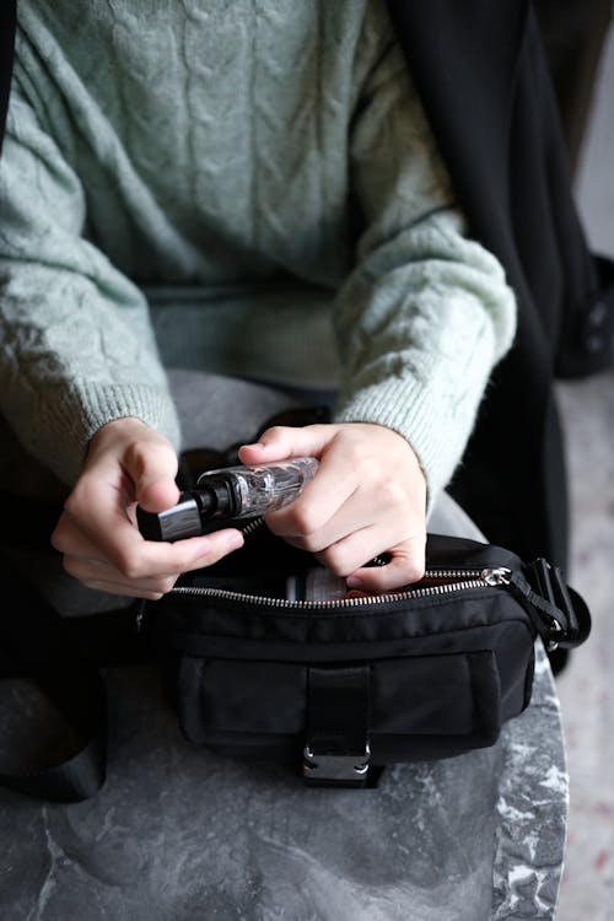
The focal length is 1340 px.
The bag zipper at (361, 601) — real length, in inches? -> 7.6 inches
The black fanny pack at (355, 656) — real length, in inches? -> 9.6 inches
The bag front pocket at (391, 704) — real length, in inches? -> 7.2 inches
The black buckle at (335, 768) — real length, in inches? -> 1.5 inches
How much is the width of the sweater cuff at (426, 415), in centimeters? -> 8.8 centimeters
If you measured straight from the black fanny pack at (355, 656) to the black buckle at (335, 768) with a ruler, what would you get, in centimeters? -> 6.9 centimeters
